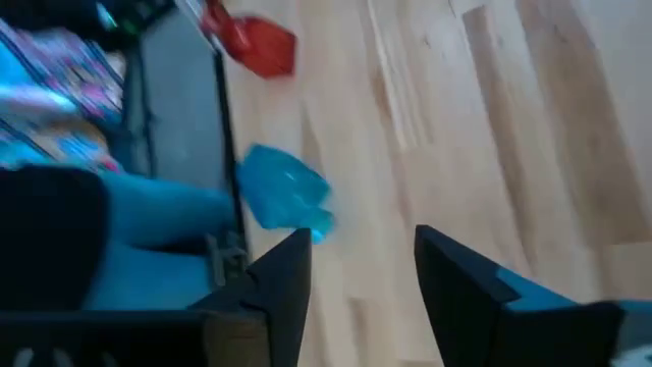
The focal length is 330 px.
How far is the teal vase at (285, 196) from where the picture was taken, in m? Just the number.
0.353

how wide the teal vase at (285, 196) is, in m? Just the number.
0.104

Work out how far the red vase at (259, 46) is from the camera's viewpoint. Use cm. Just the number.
37.3

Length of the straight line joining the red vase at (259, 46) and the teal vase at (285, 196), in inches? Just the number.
6.8

